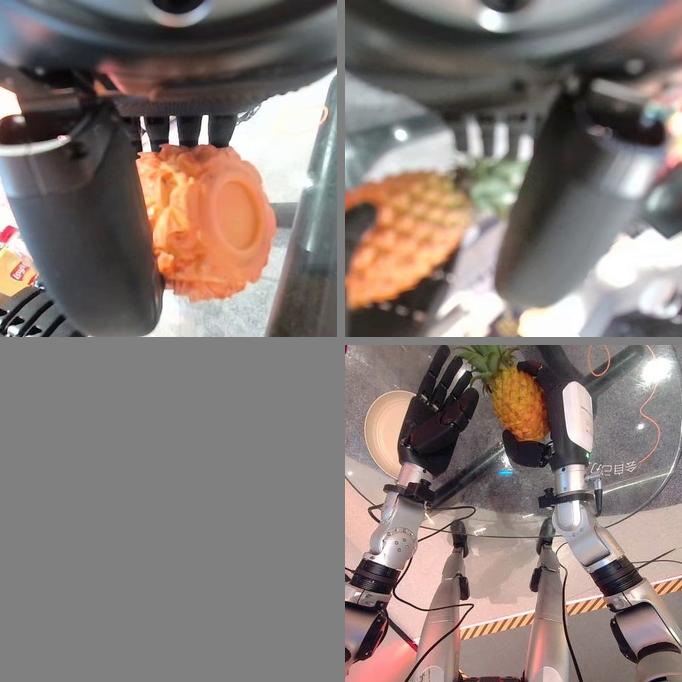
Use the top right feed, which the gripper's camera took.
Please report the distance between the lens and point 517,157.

0.156 meters

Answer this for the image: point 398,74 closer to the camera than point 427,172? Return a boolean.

true

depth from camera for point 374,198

0.128 meters

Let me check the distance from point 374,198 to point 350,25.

0.113 meters

